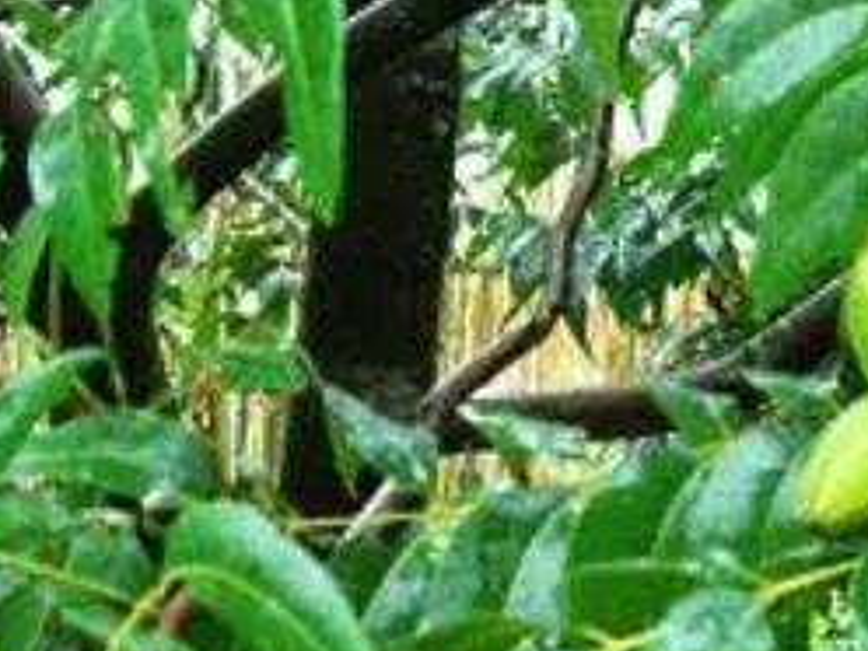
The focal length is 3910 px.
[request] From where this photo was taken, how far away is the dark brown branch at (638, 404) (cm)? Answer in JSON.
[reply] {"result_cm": 137}
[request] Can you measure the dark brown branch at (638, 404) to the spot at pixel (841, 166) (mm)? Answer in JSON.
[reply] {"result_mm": 518}
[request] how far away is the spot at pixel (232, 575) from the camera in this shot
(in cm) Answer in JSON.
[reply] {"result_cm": 76}
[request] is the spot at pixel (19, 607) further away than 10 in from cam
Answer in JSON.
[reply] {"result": true}
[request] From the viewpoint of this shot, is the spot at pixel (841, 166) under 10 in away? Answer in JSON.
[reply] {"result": false}
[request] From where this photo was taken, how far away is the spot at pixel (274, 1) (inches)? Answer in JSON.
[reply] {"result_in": 31}
